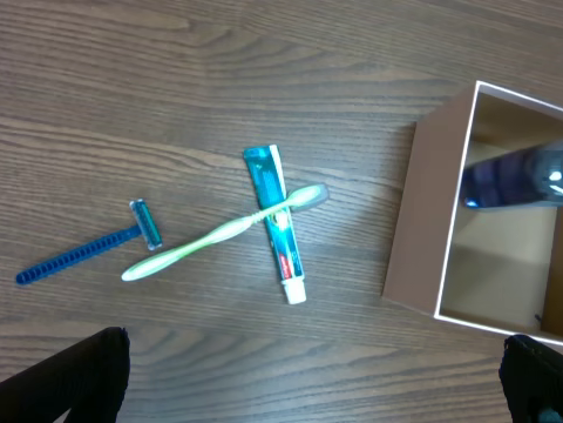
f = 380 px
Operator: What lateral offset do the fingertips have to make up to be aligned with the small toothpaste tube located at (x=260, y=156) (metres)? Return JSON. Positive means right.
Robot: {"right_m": -0.052}
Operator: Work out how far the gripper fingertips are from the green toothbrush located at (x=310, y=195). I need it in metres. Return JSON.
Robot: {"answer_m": 0.254}
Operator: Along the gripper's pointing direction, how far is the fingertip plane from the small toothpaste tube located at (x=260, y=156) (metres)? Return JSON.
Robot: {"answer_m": 0.268}
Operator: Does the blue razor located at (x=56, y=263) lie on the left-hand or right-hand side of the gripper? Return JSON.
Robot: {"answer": "left"}
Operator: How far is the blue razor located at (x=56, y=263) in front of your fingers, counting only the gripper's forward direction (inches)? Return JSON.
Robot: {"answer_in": 7.4}
